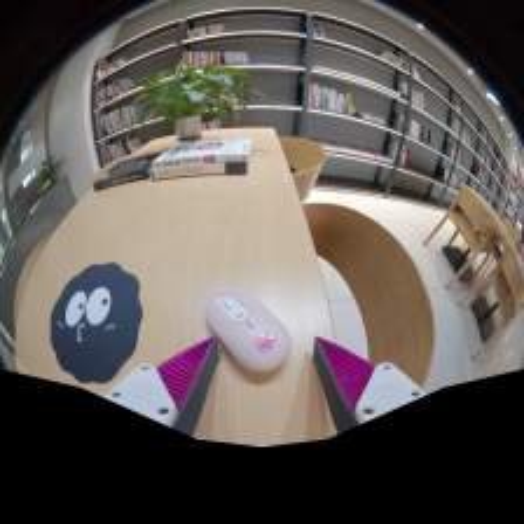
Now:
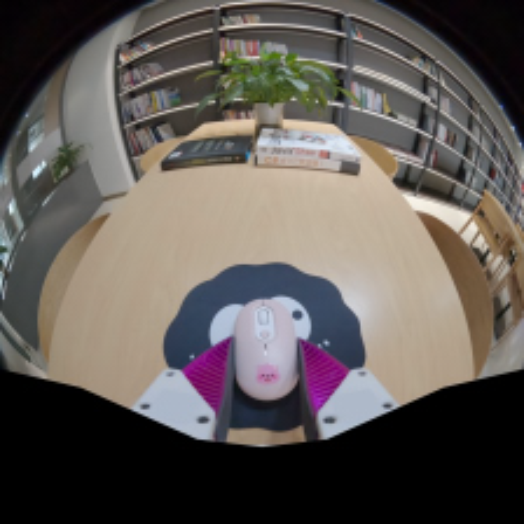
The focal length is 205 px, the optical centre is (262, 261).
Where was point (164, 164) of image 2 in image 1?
[96, 185]
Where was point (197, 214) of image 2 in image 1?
[93, 227]
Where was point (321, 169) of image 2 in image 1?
[208, 174]
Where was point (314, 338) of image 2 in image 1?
[109, 319]
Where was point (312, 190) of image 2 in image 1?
[181, 196]
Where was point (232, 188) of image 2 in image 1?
[124, 203]
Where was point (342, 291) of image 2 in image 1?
[145, 285]
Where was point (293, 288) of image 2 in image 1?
[113, 281]
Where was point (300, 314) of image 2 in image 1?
[108, 301]
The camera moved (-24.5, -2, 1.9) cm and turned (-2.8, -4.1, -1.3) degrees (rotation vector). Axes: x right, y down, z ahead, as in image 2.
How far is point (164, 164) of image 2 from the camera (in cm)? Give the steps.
Match in image 1: (96, 185)
Lens distortion: too large to triangulate
Estimated depth ≈ 47.6 cm
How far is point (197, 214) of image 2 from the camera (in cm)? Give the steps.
Match in image 1: (93, 227)
Lens distortion: too large to triangulate
Estimated depth ≈ 34.7 cm
